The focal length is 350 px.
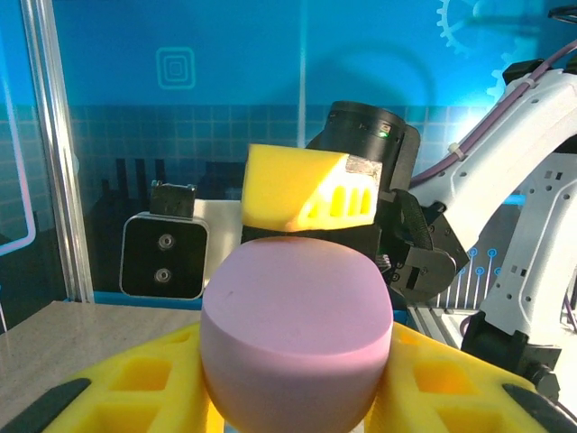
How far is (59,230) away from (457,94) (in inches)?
32.92

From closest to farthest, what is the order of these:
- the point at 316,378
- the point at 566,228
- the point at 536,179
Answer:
the point at 316,378
the point at 566,228
the point at 536,179

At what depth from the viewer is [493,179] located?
29.0 centimetres

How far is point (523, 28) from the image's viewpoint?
59.3cm

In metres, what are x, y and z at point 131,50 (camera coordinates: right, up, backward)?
(-0.304, 0.320, -0.671)

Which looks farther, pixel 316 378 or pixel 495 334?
pixel 495 334

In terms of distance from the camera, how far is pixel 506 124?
0.986ft

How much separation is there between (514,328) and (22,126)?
842 millimetres

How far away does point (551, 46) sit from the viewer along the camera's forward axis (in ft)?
1.955

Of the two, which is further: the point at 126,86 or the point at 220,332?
the point at 126,86

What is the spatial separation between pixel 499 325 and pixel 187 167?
1.954 feet

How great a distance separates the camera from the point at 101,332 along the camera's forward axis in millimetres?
634

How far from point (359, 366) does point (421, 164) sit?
664mm

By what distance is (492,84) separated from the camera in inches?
24.43

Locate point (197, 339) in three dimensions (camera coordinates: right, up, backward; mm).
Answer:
(-20, -27, -77)

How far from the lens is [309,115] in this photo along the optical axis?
2.191 feet

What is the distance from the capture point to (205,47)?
2.155ft

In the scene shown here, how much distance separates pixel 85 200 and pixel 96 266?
0.503 ft

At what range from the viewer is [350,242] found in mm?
166

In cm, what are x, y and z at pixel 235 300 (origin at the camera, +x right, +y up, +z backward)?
(-1.1, -1.7, -7.1)

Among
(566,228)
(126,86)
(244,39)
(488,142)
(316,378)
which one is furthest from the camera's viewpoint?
(126,86)

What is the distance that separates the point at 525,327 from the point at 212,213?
0.348m
